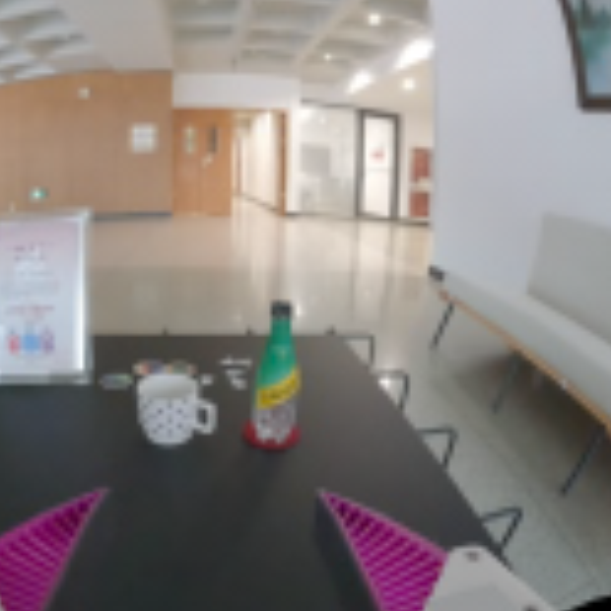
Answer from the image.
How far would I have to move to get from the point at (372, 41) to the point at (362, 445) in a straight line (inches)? Around 246.8 inches
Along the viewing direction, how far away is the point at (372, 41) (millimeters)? Around 5347 millimeters
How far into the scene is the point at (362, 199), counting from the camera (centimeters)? Around 832.7 centimeters
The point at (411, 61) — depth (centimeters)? Around 507.5 centimeters
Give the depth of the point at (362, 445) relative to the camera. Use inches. Around 25.3 inches
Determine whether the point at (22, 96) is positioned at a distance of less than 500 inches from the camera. Yes
